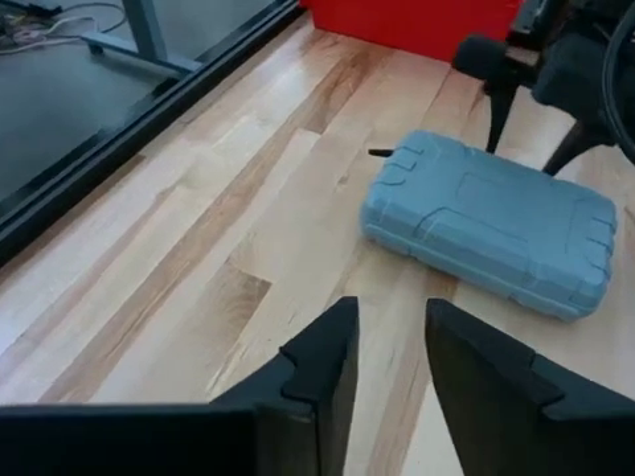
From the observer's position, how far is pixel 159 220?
1.283 ft

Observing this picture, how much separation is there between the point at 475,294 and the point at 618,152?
0.290 meters

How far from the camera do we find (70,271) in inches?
14.01

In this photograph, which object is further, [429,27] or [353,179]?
[429,27]

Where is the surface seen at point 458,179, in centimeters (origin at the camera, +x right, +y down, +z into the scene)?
(11.6, -4.8, 34.3)

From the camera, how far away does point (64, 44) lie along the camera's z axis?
211.1cm

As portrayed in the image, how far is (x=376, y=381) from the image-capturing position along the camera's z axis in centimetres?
29.8

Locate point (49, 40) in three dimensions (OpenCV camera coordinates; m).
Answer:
(-1.248, -0.927, 2.135)

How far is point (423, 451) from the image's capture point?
26.8cm

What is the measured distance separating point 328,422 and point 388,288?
29.0 centimetres

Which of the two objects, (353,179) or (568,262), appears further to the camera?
(353,179)

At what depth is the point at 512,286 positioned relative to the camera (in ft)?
1.013

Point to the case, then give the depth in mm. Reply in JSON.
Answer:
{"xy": [490, 221], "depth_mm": 315}

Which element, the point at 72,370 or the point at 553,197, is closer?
the point at 72,370

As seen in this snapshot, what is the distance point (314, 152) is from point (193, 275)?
0.182 m

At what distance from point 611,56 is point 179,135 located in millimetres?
393

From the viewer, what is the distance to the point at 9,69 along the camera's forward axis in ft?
6.446

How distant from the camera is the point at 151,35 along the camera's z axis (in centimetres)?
183.8
